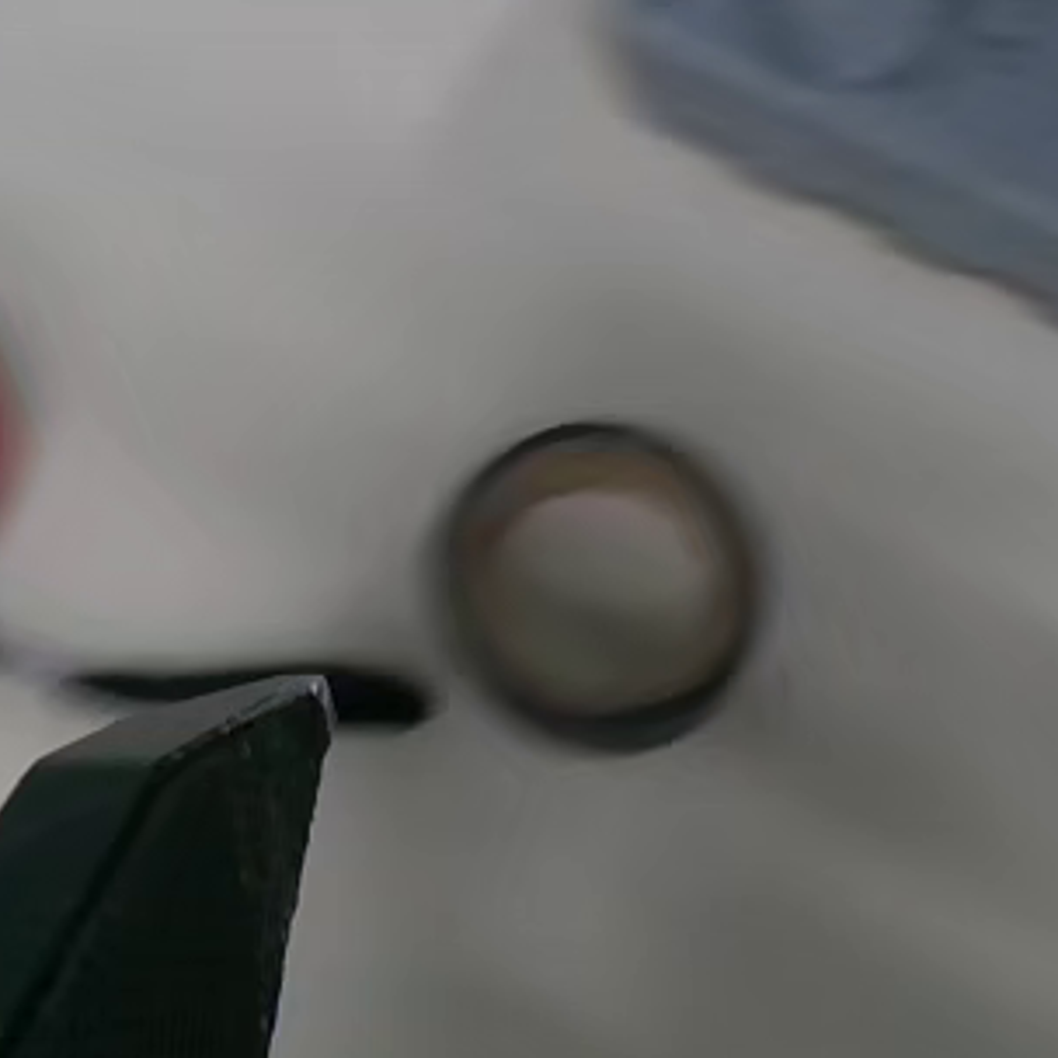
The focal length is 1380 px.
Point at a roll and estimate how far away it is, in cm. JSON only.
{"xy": [589, 586], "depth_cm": 17.3}
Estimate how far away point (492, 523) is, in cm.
17.4
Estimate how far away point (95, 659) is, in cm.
16.5
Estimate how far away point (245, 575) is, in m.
0.170
